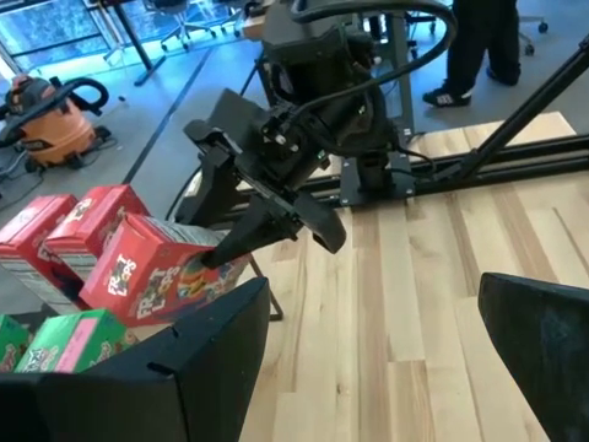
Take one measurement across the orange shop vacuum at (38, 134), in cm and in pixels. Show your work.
Actual size ~ 70.1 cm
Edges: (37, 170), (41, 79)
Size in pixels = sqrt((41 - 37)**2 + (170 - 79)**2) = 91 px
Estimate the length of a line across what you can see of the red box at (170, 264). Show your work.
Actual size ~ 8.6 cm
Edges: (136, 326), (192, 226)
Size in pixels = sqrt((192 - 136)**2 + (326 - 226)**2) = 115 px
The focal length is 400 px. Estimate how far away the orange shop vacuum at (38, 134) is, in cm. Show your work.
Depth = focal length * actual size / size in pixels = 400 * 70.1 / 91 = 308.1 cm
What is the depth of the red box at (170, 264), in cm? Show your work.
Depth = focal length * actual size / size in pixels = 400 * 8.6 / 115 = 29.9 cm
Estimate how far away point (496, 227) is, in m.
0.60
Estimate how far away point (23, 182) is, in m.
3.00
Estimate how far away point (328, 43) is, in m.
0.29
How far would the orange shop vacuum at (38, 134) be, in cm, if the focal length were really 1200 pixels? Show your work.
Depth = focal length * actual size / size in pixels = 1200 * 70.1 / 91 = 924.4 cm
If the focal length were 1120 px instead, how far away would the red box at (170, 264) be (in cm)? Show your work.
Depth = focal length * actual size / size in pixels = 1120 * 8.6 / 115 = 83.8 cm
